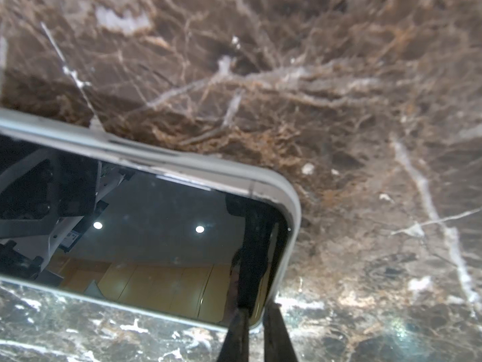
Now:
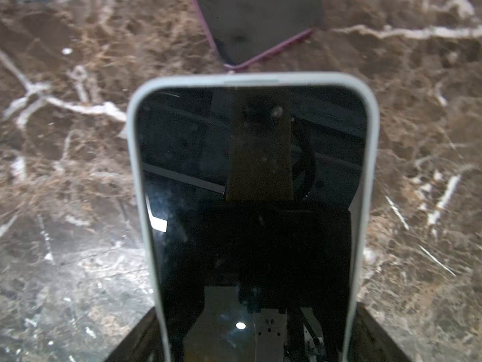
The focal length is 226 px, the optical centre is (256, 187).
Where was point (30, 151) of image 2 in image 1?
out of view
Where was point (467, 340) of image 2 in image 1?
out of view
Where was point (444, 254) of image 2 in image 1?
out of view
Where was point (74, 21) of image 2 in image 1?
out of view
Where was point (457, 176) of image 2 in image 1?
out of view
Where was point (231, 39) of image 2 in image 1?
out of view
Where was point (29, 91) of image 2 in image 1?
out of view
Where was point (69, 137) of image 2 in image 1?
out of view
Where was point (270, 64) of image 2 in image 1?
out of view
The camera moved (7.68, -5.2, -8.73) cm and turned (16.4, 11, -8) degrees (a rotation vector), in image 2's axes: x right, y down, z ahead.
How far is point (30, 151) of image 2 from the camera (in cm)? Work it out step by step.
Match in image 1: out of view, so can't triangulate
Depth by eye ≈ 14.5 cm
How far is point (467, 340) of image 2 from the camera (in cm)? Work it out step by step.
Match in image 1: out of view, so can't triangulate
Depth by eye ≈ 18.6 cm
